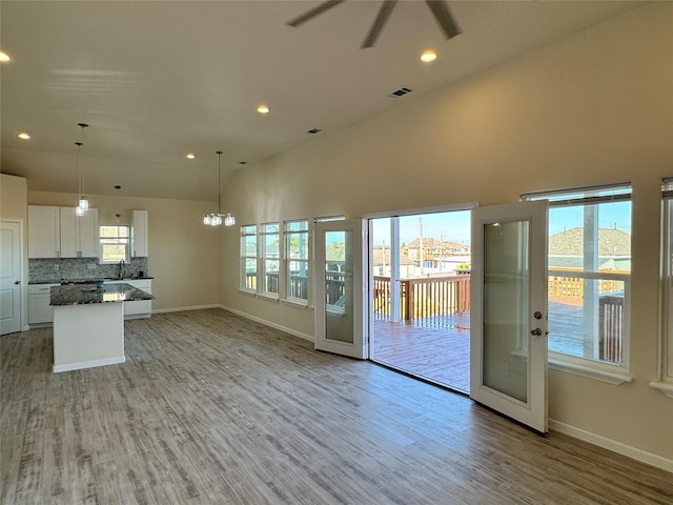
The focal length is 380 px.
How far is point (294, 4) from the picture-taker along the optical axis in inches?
108

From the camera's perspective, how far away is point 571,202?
3.35m

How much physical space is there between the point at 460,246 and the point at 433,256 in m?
0.74

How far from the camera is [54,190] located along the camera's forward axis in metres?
8.22

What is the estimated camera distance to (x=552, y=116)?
336 centimetres

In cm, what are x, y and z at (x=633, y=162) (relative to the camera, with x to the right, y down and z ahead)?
(231, -70, 291)

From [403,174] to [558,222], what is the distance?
6.39 feet

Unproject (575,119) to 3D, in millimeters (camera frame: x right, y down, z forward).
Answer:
(2052, -1141, 3219)

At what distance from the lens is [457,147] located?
4156 mm

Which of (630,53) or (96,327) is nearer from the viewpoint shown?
(630,53)

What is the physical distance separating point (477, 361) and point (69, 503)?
11.8 ft

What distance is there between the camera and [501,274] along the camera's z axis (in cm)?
384

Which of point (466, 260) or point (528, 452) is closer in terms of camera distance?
point (528, 452)

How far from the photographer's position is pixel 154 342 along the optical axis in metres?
6.60

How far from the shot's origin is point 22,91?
4281 millimetres

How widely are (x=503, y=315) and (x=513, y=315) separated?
0.43 feet

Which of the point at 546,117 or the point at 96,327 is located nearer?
the point at 546,117

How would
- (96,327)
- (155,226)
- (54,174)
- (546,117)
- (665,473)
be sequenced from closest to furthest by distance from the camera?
(665,473) → (546,117) → (96,327) → (54,174) → (155,226)

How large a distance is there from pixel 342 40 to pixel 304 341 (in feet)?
15.9

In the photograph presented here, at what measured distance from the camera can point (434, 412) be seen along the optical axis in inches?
147

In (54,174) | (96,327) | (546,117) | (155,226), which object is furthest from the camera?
(155,226)

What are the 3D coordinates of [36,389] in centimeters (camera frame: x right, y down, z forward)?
(-351, 160, 438)

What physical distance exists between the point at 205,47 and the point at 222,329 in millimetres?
5541
